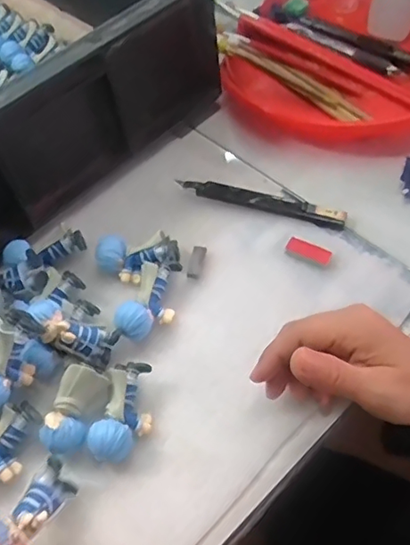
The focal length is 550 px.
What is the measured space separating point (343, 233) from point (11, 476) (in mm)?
292

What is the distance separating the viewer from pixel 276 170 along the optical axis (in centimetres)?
48.0

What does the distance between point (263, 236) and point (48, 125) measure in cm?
18.3

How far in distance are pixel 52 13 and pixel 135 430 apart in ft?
1.649

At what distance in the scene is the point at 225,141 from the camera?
1.680ft

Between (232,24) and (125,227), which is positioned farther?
(232,24)

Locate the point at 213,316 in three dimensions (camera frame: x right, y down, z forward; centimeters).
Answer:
(0.6, 3.2, 40.3)

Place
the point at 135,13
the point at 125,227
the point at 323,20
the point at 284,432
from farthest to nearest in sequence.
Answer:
the point at 323,20 → the point at 125,227 → the point at 135,13 → the point at 284,432

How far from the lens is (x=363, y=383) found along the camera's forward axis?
301 mm

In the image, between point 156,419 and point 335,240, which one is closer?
point 156,419

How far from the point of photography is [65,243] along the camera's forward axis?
0.429 metres

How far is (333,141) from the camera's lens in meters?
0.483

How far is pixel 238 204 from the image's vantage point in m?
0.448

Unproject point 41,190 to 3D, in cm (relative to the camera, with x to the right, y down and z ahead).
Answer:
(-13.4, -6.7, 45.4)

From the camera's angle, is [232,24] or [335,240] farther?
[232,24]

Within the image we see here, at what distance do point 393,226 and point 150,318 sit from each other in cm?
21.2

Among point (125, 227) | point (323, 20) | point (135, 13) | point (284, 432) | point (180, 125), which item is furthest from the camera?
point (323, 20)

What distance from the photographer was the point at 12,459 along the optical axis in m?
0.347

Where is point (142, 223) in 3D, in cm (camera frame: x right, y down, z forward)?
(-5.2, -4.0, 45.8)

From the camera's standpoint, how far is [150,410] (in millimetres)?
364

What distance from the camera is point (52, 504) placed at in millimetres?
314

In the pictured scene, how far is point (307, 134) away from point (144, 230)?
0.168 metres

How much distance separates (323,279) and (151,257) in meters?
0.130
